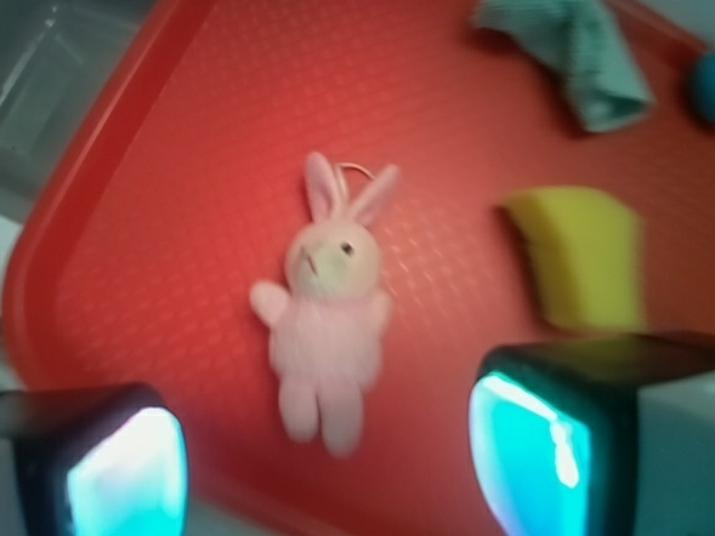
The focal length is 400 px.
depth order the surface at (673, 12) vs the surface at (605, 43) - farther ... the surface at (673, 12)
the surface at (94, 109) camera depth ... 0.161 m
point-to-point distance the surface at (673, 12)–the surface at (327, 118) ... 0.208 m
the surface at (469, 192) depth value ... 0.181 m
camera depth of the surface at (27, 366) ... 0.140 m
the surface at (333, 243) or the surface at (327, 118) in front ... the surface at (333, 243)
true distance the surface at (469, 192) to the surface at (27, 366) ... 0.196 m
